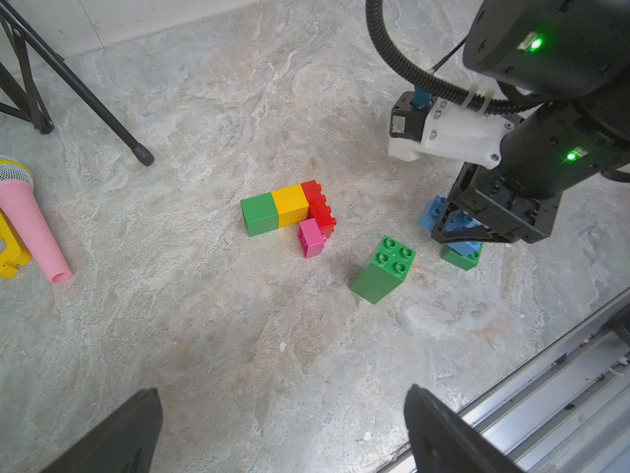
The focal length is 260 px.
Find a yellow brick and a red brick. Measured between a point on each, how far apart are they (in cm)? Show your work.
Yellow brick: pixel (290, 204), depth ≈ 30.7 cm
Red brick: pixel (321, 204), depth ≈ 30.6 cm
Difference in the image plane ≈ 3.6 cm
Depth difference = 30.7 - 30.6 = 0.1 cm
Straight-line distance = √(difference in the image plane² + depth difference²) = √(3.6² + 0.1²) = 3.6 cm
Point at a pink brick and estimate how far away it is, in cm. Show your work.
Location: (310, 240)
Opposite edges: (306, 220), (318, 255)
Apparent span = √((318 - 306)² + (255 - 220)²) = 37 px
Physical span ≈ 4.0 cm
Distance = focal length · physical span / apparent span = 260 · 4.0 / 37 = 28.1 cm
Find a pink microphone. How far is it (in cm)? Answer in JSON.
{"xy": [24, 221], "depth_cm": 30.0}
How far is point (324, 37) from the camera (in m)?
0.48
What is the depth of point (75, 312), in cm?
28.4
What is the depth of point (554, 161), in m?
0.19
